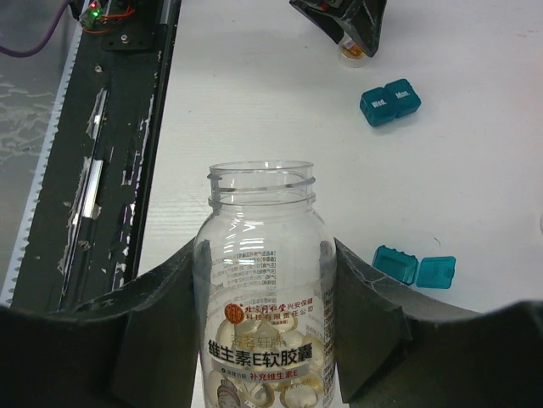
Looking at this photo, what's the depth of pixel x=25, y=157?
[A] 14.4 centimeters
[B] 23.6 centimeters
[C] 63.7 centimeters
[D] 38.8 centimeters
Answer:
[D] 38.8 centimeters
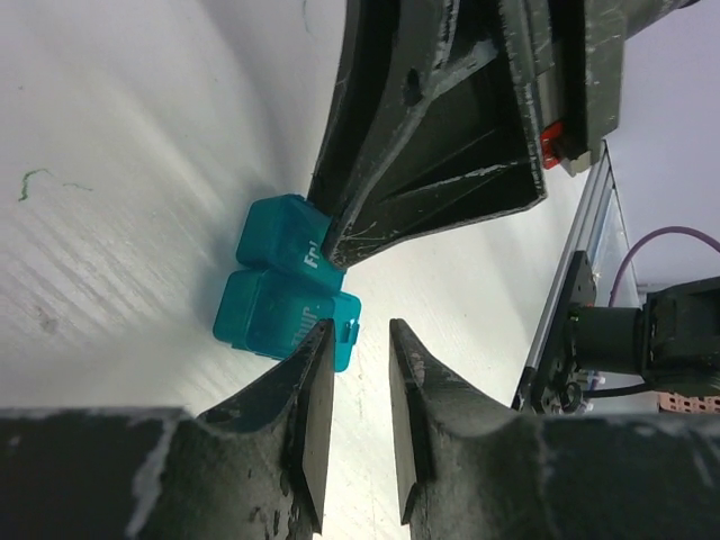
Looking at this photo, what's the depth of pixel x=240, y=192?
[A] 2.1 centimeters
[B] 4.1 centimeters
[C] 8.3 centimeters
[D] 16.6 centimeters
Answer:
[D] 16.6 centimeters
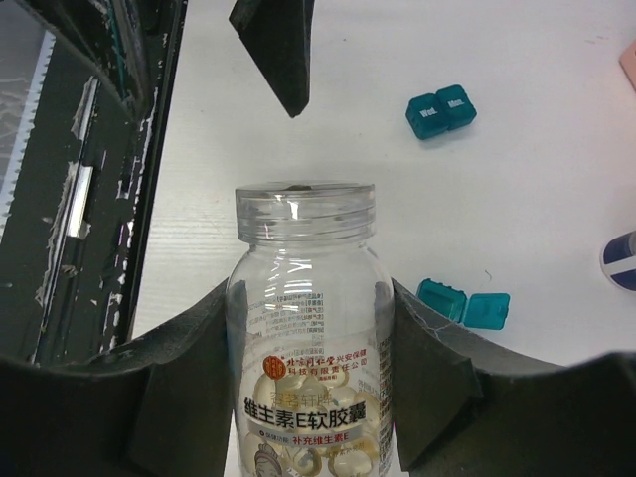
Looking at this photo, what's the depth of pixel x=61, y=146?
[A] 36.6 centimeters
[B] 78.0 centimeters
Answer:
[A] 36.6 centimeters
